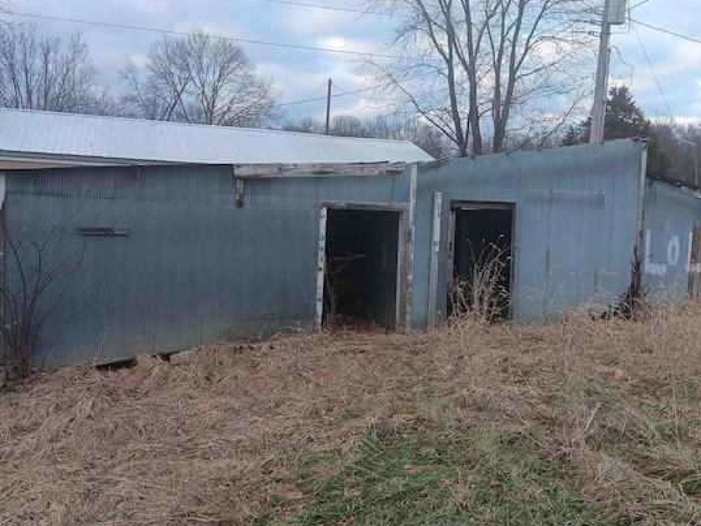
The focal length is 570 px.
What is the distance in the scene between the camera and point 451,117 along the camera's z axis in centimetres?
2170

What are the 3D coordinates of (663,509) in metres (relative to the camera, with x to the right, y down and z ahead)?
(1.49, 1.17, 2.70)

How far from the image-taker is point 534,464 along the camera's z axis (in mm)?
3276

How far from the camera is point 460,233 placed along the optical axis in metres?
10.4

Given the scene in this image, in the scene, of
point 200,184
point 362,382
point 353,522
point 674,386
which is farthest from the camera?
point 200,184

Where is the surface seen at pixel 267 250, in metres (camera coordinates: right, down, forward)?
(-1.03, -0.16, 7.03)

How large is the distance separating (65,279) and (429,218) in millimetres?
4601

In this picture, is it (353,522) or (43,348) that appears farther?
(43,348)

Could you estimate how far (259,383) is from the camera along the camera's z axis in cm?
551

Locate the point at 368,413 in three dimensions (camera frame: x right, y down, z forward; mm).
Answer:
(135, 1154, 4364)

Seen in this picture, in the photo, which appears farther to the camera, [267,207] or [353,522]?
[267,207]

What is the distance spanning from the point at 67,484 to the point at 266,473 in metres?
1.16

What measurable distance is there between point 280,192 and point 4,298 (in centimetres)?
317

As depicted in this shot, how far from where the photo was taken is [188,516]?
3017 millimetres

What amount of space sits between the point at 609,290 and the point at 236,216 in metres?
6.33

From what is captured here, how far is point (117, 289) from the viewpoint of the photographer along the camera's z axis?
20.3 feet

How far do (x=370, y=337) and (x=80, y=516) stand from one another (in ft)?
15.8

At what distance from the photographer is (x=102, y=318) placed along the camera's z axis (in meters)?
6.14

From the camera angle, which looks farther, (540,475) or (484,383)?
(484,383)

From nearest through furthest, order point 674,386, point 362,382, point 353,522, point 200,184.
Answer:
1. point 353,522
2. point 674,386
3. point 362,382
4. point 200,184

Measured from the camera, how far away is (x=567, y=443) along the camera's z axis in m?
3.45

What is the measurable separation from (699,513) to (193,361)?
4934mm

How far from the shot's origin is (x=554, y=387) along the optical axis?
4.54 meters
